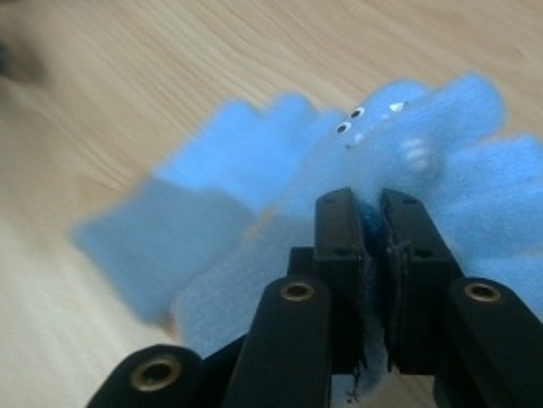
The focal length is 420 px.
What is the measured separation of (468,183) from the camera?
9.6 centimetres

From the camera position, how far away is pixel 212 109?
230 millimetres

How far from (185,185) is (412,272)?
13.9cm

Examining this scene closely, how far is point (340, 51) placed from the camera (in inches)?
9.47

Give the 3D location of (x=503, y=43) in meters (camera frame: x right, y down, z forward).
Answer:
(0.134, -0.093, 0.230)

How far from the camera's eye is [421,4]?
253 mm

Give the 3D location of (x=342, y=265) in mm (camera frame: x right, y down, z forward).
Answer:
(12, 11, 72)

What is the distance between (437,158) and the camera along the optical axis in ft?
0.320

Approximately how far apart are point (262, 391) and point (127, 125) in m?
0.206

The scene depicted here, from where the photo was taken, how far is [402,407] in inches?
5.92

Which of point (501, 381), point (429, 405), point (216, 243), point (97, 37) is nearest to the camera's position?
point (501, 381)

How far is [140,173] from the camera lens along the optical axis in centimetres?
21.5

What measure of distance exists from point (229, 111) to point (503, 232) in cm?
15.8

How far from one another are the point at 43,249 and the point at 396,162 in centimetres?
17.1

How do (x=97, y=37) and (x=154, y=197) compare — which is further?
(x=97, y=37)

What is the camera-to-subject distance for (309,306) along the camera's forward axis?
0.066m

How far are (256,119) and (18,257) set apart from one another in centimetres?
12.5

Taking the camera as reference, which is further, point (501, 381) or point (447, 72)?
point (447, 72)

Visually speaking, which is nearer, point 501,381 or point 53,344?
point 501,381

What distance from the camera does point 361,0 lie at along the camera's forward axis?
0.260 m

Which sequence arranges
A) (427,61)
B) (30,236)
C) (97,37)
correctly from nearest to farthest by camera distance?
(30,236)
(427,61)
(97,37)

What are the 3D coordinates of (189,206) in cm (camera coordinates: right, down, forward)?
(-3.5, 0.1, 18.6)
